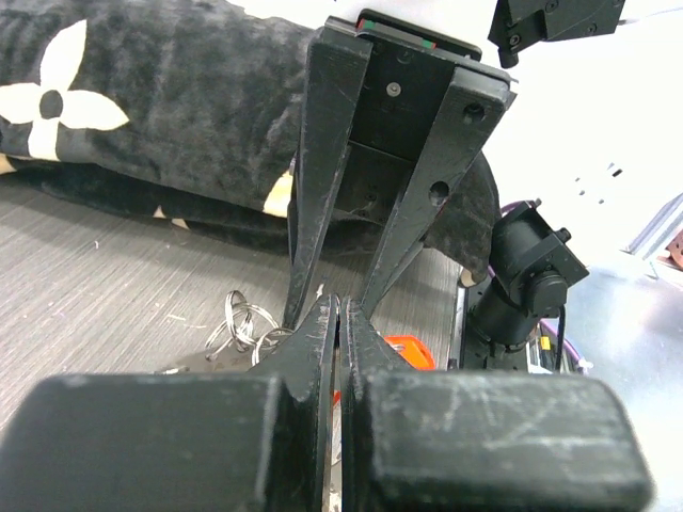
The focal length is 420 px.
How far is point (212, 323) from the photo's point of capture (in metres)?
0.404

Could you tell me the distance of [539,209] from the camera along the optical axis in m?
0.385

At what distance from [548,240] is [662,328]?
0.327 metres

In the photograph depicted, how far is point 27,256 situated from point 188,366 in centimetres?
21.3

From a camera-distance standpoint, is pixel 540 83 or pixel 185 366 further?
pixel 540 83

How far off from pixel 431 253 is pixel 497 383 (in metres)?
0.543

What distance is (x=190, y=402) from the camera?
0.033 m

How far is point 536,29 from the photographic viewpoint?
8.18 inches

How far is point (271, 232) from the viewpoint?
1.495 ft

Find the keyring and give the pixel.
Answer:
[237,321]

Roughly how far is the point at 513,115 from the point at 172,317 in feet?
1.778

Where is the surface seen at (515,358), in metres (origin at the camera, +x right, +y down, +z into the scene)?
(0.185, 0.107, 0.441)

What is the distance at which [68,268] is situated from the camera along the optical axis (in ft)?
1.368

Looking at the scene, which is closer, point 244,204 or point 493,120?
point 493,120

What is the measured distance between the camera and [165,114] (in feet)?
1.294

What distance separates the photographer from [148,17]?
0.405 m

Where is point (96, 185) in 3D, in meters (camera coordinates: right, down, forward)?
(-0.263, -0.078, 0.446)

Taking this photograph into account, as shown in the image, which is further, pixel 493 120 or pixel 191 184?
pixel 191 184
